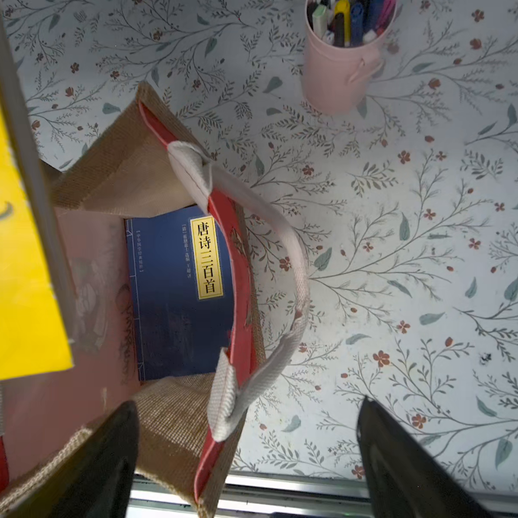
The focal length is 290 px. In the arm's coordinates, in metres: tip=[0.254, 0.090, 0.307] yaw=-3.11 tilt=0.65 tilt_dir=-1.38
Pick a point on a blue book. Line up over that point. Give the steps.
Blue book: pixel (173, 292)
Spot straight below the gripper: (284, 338)
Gap right in the image ≈ -0.132 m
Gap up in the image ≈ 0.054 m
Image right, in the arm's axes = (cos(yaw), sin(yaw)) = (cos(-3.11), sin(-3.11)) = (-1.000, -0.032)
Image up, in the arm's axes = (-sin(yaw), cos(yaw)) = (0.032, -1.000)
Move = gap right × image right + gap up × image up = -0.132 × (-1.000, -0.032) + 0.054 × (0.032, -1.000) = (0.134, -0.050) m
New position = tip + move = (0.254, 0.090) + (0.134, -0.050) = (0.388, 0.040) m
Length of the move = √(0.134² + (-0.050)²) = 0.143 m
Lined up already (within 0.02 m)? 0.143 ≥ 0.02, so no
